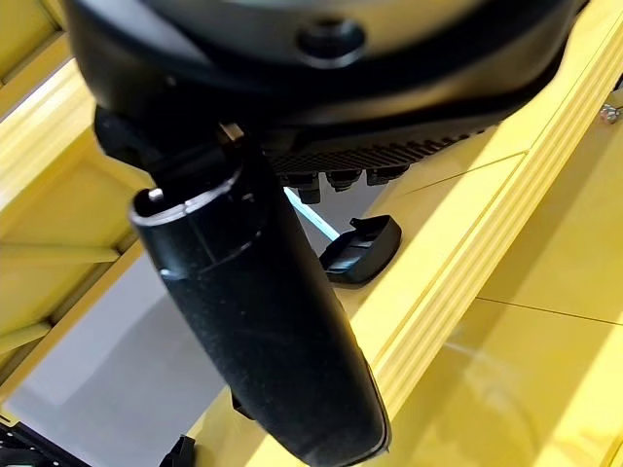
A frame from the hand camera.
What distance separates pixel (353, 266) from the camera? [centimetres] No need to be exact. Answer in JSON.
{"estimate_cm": 45}
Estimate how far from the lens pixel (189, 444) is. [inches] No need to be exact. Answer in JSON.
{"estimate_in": 22}
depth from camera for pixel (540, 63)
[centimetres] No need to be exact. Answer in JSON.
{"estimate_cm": 5}
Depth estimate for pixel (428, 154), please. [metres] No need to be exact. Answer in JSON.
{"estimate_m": 0.07}
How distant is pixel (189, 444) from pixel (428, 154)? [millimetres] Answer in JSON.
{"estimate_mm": 674}
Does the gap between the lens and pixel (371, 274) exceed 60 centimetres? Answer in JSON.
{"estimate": false}
